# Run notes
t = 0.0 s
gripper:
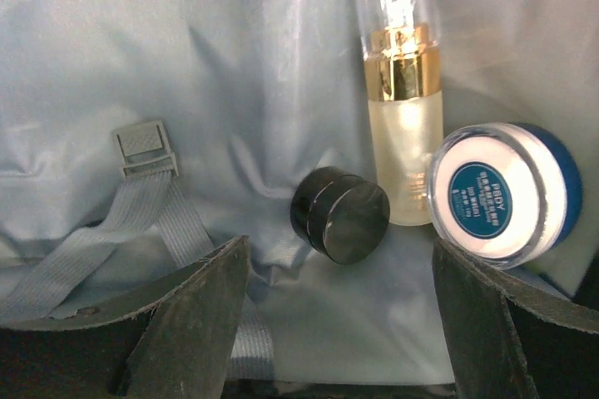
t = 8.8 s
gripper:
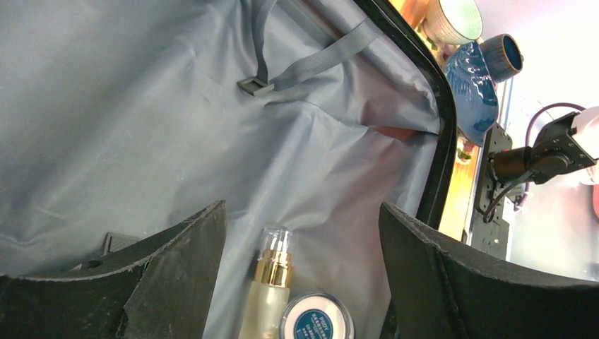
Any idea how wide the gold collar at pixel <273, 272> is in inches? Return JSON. {"answer_in": 1.3}
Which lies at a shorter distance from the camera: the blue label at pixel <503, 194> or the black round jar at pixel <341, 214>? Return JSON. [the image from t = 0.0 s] {"answer": "blue label"}
